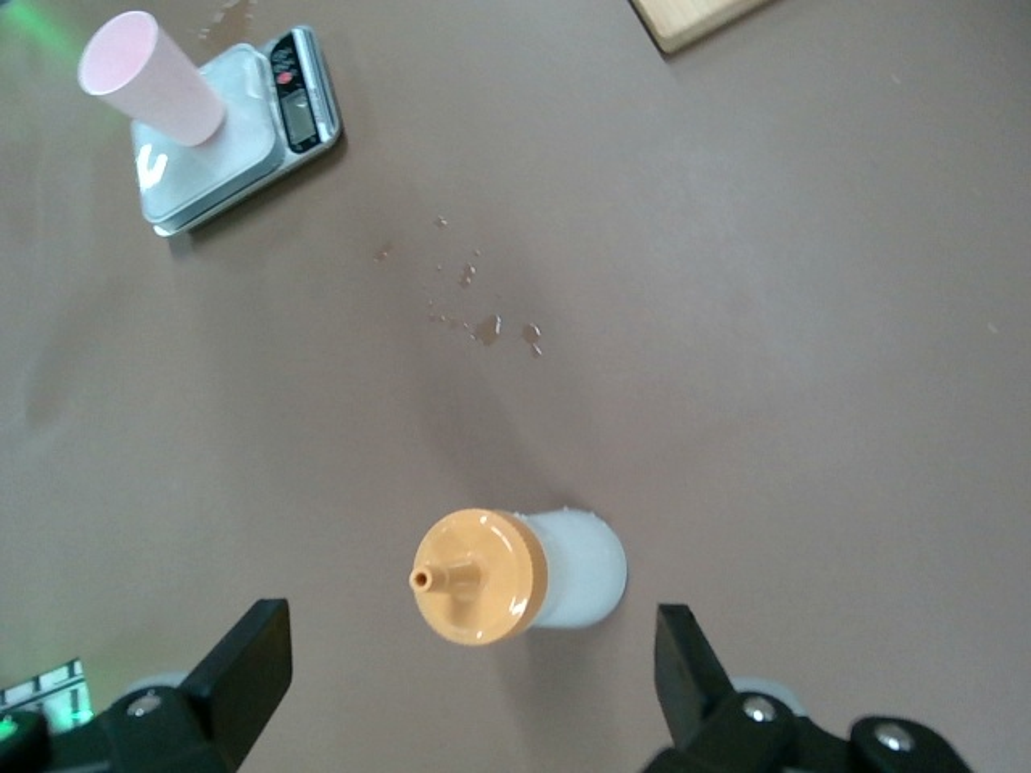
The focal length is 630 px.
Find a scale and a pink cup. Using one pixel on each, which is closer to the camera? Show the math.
Scale: pixel (281, 124), depth ≈ 54.6 cm
Pink cup: pixel (134, 65), depth ≈ 47.4 cm
Depths: 47.4 < 54.6
Closer: pink cup
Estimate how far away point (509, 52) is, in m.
0.51
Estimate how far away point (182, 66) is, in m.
0.50
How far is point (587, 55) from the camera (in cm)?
48.5
